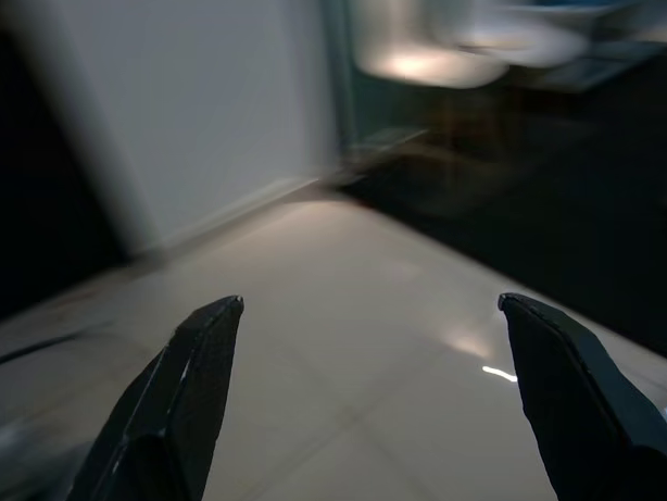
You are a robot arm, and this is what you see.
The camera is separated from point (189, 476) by 3 inches.
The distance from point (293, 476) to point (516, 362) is 33 inches.
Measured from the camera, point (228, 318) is 4 inches away.
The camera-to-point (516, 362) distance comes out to 4 inches.
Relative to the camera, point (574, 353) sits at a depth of 3 inches.
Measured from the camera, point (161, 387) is 3 inches away.
